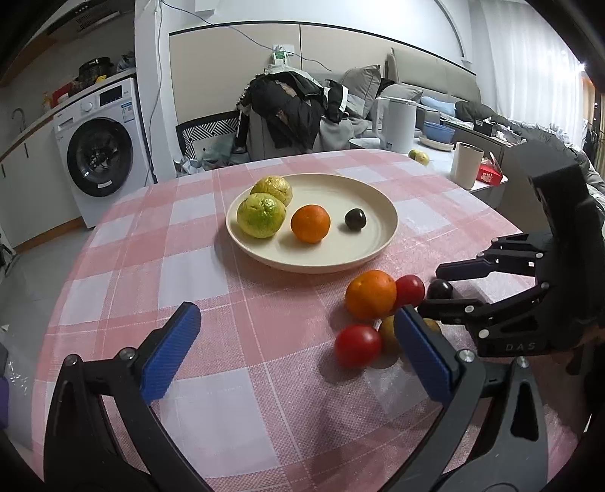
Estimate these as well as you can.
Find the depth of the point at (340, 101).
A) 46 in
B) 26 in
A)
Which is the far one, the point at (318, 393) or the point at (398, 49)?
A) the point at (398, 49)
B) the point at (318, 393)
A)
closest to cam between the point at (195, 58) and the point at (455, 144)?
A) the point at (455, 144)
B) the point at (195, 58)
A)
